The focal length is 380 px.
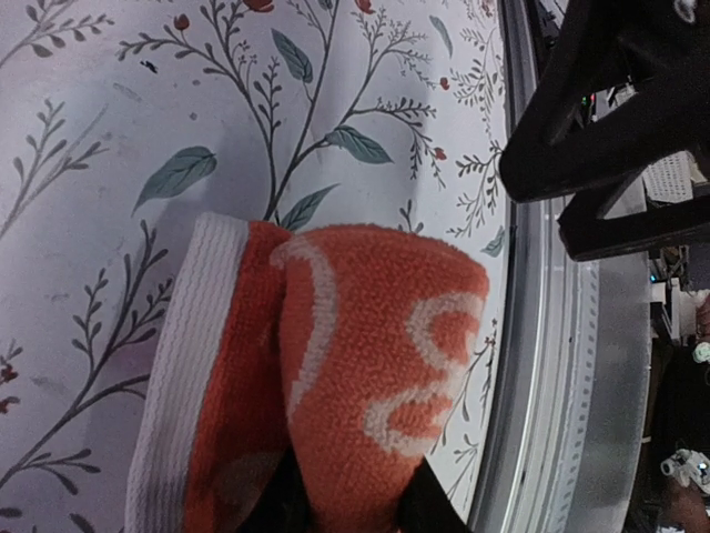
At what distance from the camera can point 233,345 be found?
8.1 cm

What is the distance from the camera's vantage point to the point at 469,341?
0.07 meters

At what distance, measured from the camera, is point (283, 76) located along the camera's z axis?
116 millimetres

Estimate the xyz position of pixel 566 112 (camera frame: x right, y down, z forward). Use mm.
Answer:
(53, -37, 78)

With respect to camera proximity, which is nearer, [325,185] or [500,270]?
[325,185]

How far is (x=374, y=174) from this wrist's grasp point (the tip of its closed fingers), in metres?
0.09

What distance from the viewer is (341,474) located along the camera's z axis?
6.4 centimetres

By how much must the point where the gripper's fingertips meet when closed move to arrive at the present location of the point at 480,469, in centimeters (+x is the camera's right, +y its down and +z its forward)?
(7.7, 7.3, 10.1)

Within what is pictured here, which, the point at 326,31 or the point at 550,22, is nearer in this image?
the point at 326,31

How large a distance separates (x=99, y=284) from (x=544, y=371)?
0.23m

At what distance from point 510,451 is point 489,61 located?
242mm

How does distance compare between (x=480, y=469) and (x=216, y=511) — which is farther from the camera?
(x=480, y=469)

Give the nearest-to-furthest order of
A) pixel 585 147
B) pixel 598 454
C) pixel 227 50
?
pixel 585 147 < pixel 227 50 < pixel 598 454

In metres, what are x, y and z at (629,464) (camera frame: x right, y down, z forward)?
(0.418, 0.306, 0.406)

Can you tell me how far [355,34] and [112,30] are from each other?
9.6cm

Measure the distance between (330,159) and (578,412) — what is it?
0.877 ft

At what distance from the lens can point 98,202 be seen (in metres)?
0.08

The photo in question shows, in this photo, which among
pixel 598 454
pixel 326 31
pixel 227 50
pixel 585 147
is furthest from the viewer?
pixel 598 454

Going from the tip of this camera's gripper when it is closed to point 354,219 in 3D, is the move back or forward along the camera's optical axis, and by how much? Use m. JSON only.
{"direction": "forward", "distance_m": 0.034}

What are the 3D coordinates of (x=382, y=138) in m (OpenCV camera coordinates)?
(0.012, -0.047, 0.141)

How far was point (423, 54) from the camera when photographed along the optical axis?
166mm

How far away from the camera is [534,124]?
0.267ft

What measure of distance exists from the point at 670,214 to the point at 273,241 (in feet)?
0.37

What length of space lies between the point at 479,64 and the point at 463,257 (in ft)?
0.60

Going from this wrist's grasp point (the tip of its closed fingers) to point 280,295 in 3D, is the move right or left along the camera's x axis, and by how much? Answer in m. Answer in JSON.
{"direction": "left", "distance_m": 0.017}

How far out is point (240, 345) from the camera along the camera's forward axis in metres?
0.08

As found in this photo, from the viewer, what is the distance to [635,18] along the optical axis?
6.6 cm
